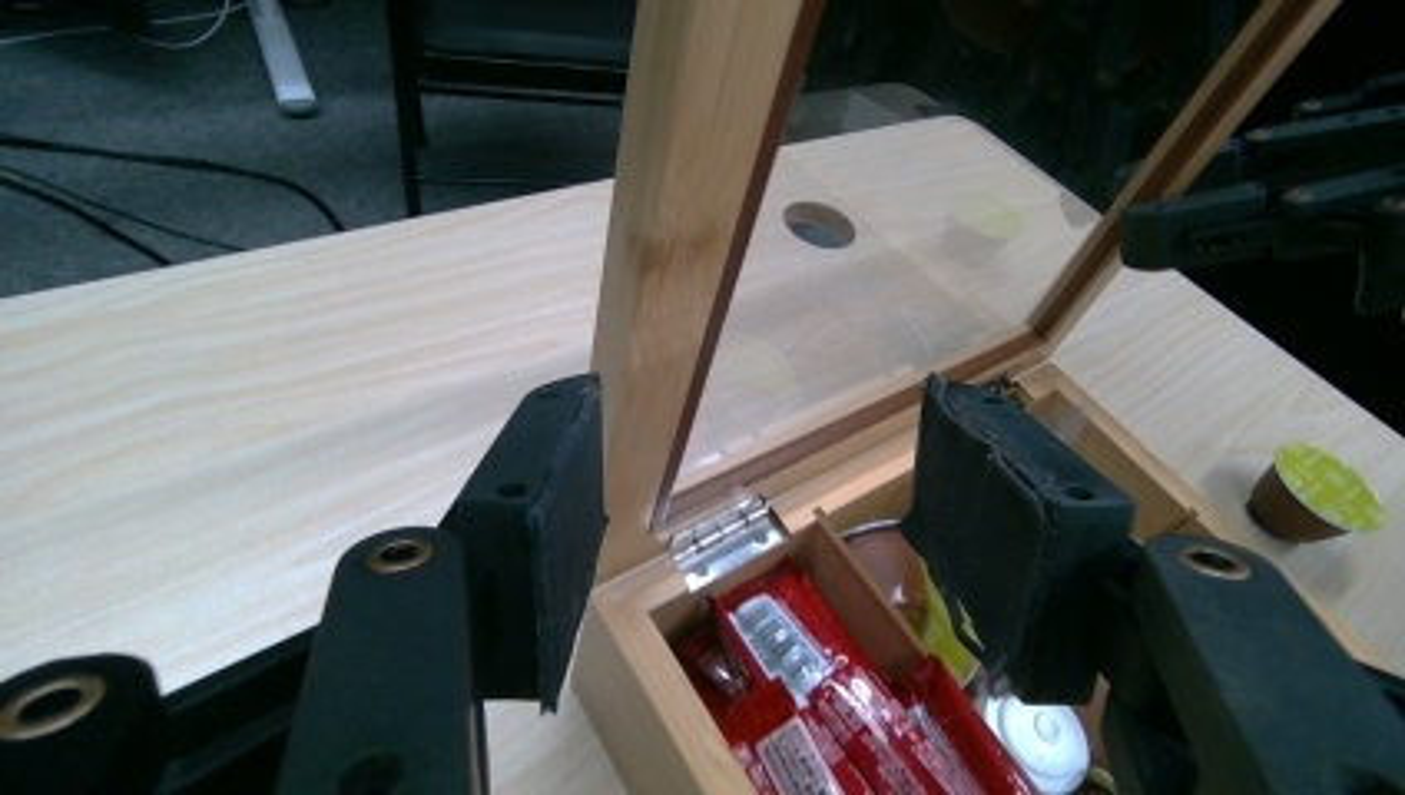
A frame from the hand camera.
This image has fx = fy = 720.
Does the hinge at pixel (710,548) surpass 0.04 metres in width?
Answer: No
